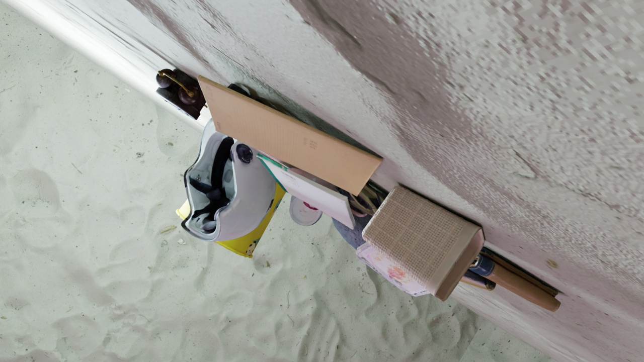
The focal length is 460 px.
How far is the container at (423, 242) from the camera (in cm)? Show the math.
Endpoints: (379, 207), (468, 269)
Physical size ~ 12.9 cm
Size in pixels = sqrt((468 - 379)**2 + (269 - 207)**2) = 108 px
Distance from the camera = focal length * physical size / size in pixels = 460 * 12.9 / 108 = 54.9 cm
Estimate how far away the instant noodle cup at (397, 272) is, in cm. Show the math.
Endpoints: (359, 246), (422, 295)
Physical size ~ 13.3 cm
Size in pixels = sqrt((422 - 359)**2 + (295 - 246)**2) = 80 px
Distance from the camera = focal length * physical size / size in pixels = 460 * 13.3 / 80 = 76.5 cm
